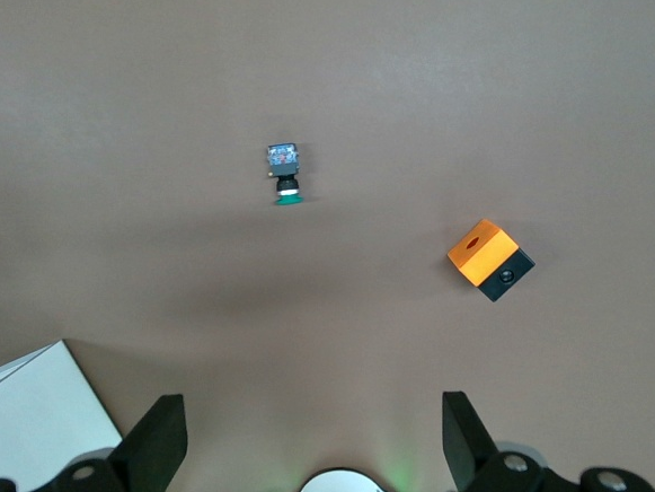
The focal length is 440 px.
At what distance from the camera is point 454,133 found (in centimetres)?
56.2

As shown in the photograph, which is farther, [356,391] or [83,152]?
[356,391]

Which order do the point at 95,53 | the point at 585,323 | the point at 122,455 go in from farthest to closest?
1. the point at 585,323
2. the point at 95,53
3. the point at 122,455

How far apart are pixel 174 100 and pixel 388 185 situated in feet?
0.995

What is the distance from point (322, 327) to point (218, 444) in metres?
0.269

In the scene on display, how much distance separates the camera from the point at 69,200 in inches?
24.36

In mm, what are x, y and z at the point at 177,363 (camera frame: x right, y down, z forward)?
(-228, 180, 675)

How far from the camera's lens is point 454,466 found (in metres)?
0.131

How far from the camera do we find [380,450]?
694 millimetres

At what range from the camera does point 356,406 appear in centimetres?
67.6

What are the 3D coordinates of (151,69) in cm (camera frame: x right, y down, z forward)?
(-22.7, -22.9, 56.7)

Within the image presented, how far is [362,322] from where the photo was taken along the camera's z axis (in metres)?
0.639

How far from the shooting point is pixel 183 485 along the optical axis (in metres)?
0.735

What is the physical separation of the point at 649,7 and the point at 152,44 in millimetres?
617

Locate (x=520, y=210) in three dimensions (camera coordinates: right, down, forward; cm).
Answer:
(26.2, -4.8, 58.2)

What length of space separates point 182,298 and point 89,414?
0.743 ft

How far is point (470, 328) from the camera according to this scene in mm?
631

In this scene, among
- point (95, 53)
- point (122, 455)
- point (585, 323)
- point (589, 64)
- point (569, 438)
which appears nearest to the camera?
point (122, 455)

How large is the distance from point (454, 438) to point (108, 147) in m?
0.603

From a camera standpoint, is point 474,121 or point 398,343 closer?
point 474,121

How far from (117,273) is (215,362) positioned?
7.66 inches

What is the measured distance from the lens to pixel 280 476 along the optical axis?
719 mm

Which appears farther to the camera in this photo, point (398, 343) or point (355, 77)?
point (398, 343)
